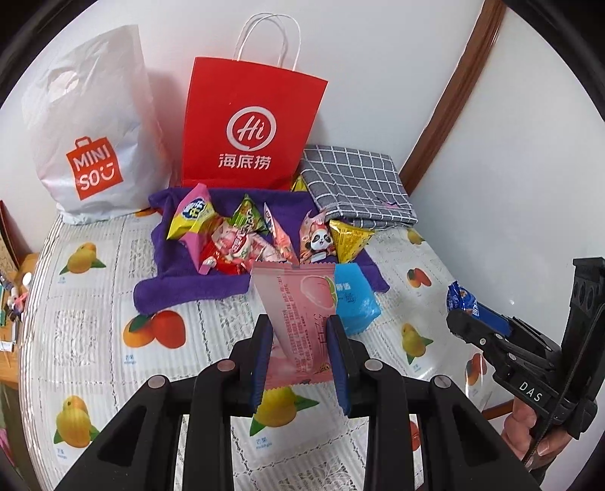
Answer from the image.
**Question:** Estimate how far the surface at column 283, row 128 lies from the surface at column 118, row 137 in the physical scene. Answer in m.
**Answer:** 0.276

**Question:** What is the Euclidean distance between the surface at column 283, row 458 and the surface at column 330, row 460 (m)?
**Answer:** 0.056

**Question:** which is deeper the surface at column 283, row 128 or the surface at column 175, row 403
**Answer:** surface at column 283, row 128

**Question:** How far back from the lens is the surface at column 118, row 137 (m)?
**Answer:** 0.217

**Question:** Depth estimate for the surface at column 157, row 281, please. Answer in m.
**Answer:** 0.236

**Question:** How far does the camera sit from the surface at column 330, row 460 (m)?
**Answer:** 0.188

